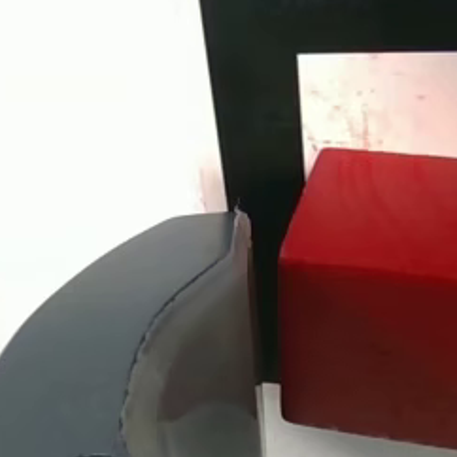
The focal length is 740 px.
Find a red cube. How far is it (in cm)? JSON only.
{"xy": [405, 250], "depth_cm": 12.2}
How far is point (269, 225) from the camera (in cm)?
16.6
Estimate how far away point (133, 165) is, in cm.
16.5
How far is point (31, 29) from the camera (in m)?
0.151
